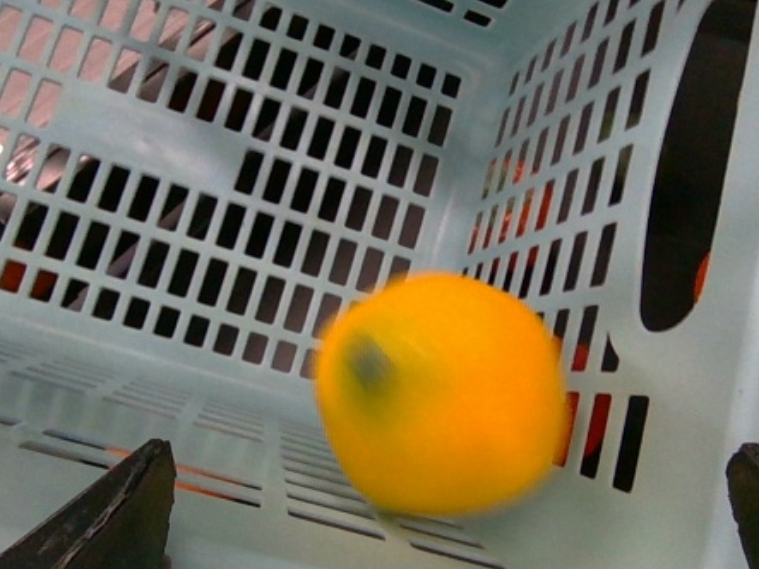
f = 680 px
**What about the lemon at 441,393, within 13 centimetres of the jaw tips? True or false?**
true

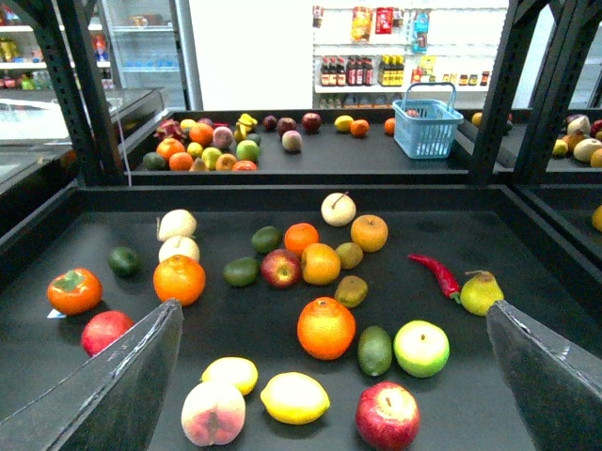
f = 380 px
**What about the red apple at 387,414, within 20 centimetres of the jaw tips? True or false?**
false

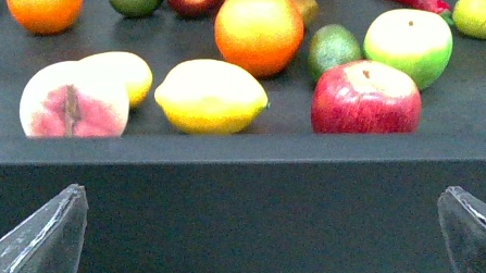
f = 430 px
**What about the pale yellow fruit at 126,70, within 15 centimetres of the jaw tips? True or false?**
false

